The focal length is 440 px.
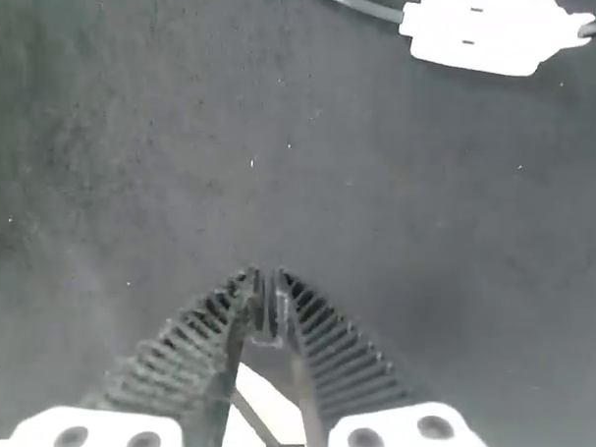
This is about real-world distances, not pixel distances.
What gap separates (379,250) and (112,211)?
13.1cm

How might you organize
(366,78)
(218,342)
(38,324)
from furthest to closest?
(38,324), (366,78), (218,342)

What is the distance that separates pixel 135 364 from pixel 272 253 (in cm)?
13.4

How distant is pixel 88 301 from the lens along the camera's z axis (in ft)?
0.74

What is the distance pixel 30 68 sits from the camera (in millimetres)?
189

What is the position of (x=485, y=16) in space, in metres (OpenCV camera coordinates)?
(0.074, -0.082, 0.177)

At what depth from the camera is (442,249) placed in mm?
225

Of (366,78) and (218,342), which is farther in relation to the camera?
(366,78)

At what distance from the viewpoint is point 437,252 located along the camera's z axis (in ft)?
0.74

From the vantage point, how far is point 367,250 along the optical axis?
0.22 m

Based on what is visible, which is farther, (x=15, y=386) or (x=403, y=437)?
(x=15, y=386)

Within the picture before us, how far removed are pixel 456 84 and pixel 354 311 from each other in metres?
0.12

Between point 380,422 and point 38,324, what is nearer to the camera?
point 380,422

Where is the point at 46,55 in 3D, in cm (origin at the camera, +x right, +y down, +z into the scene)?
(-10.6, -7.1, 18.8)

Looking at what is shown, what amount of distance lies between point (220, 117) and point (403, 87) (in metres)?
0.08

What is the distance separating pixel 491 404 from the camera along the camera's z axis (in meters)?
0.26

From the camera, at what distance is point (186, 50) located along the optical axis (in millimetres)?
189

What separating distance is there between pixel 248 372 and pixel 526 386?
0.16m

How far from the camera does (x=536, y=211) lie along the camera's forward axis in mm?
220

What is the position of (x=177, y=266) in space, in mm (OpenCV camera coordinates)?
(-60, 22, 223)

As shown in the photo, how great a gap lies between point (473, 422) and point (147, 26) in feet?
0.88

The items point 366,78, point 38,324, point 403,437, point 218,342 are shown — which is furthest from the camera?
point 38,324

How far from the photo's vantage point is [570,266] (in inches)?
9.11
